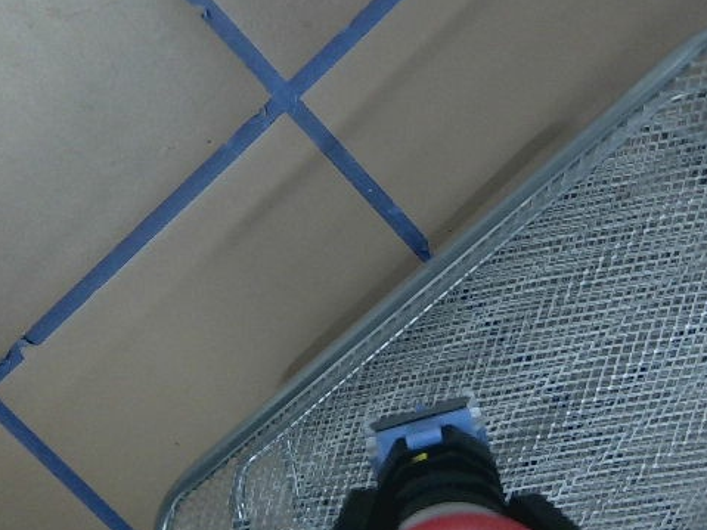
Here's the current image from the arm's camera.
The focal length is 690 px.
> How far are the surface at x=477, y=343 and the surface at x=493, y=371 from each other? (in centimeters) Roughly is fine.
Somewhere around 2 cm.
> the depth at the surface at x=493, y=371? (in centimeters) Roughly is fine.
Maybe 36 cm.
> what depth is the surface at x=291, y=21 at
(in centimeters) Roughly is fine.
Roughly 35 cm from the viewpoint.
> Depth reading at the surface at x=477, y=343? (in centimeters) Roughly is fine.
It's roughly 36 cm from the lens.
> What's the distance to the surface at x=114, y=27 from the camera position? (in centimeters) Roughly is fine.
36 cm or so.
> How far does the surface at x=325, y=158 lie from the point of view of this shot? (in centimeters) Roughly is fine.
It's roughly 36 cm from the lens.
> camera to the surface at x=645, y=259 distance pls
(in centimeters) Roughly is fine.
35 cm from the camera.
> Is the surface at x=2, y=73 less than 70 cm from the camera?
yes
